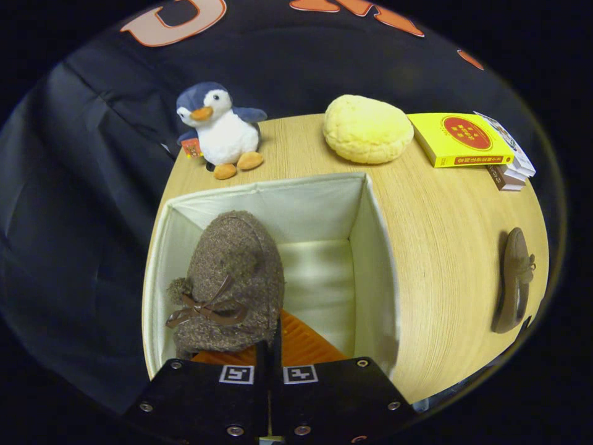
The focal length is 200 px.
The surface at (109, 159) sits 46.0 centimeters from the camera.
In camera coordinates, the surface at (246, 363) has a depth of 7.0 centimeters.
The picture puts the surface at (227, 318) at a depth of 9.6 centimeters.
